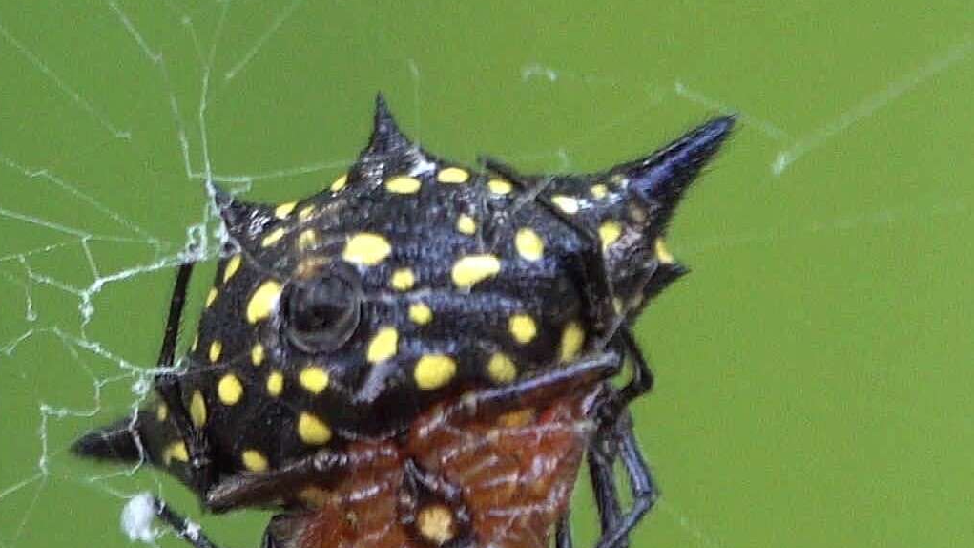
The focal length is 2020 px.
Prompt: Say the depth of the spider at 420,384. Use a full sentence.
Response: From where the picture was taken, the spider at 420,384 is about 3.3 centimetres away.

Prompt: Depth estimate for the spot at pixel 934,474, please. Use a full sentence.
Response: Seen from the camera, the spot at pixel 934,474 lies at a depth of 4.8 centimetres.

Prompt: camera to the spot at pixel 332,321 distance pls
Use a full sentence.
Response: The distance from the camera to the spot at pixel 332,321 is 3.3 centimetres.

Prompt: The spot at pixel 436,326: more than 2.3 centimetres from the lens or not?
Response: Yes.

